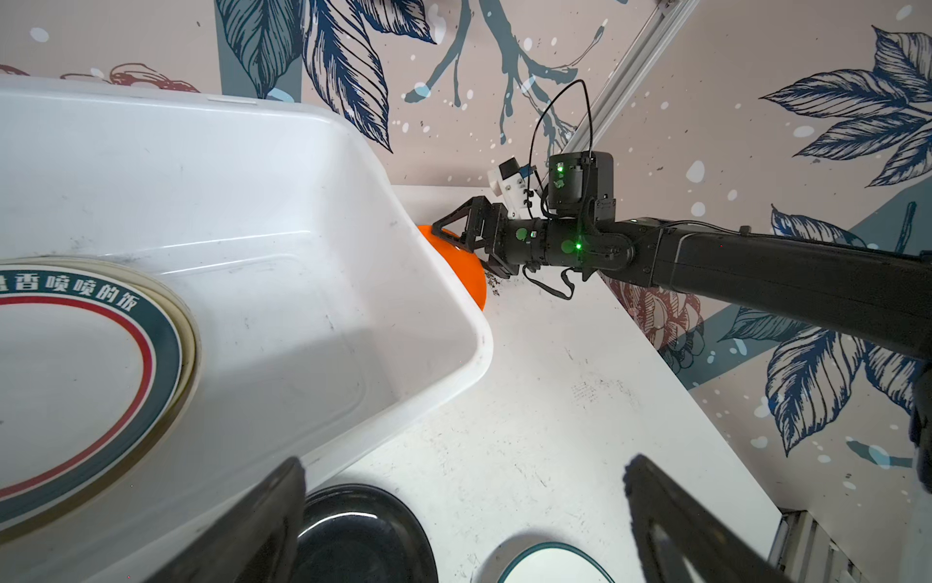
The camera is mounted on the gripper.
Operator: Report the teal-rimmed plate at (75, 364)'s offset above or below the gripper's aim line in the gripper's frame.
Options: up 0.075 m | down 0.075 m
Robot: down 0.075 m
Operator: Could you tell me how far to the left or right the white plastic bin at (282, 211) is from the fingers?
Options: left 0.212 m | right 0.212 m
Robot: left 0.212 m
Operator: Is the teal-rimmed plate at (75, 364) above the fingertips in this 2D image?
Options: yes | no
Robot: yes
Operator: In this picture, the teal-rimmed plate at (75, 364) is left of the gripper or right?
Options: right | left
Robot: left
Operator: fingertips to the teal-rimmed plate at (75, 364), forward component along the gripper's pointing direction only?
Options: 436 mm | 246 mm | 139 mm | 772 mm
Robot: 139 mm
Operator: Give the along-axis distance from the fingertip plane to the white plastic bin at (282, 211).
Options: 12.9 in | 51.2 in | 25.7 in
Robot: 12.9 in
